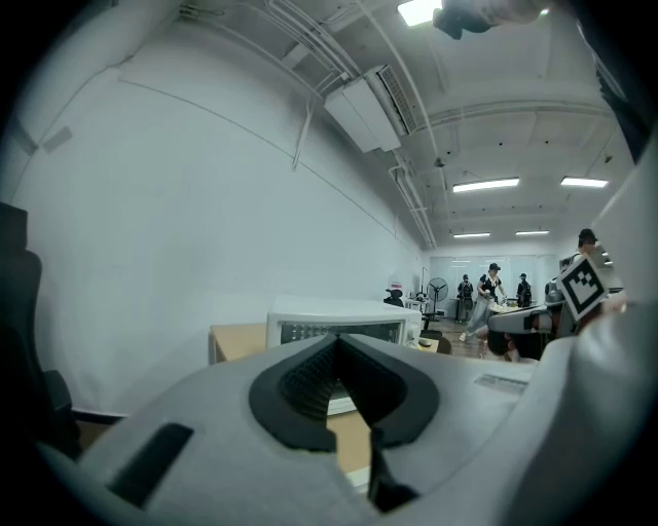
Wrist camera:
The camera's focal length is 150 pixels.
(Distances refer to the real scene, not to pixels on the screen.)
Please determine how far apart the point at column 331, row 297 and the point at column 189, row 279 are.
Approximately 124 centimetres.

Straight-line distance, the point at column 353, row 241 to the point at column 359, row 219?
Approximately 36 centimetres.

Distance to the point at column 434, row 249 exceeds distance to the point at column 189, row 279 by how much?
Approximately 442 centimetres.

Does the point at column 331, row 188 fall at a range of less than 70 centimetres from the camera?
No.

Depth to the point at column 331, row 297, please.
Approximately 160 centimetres.

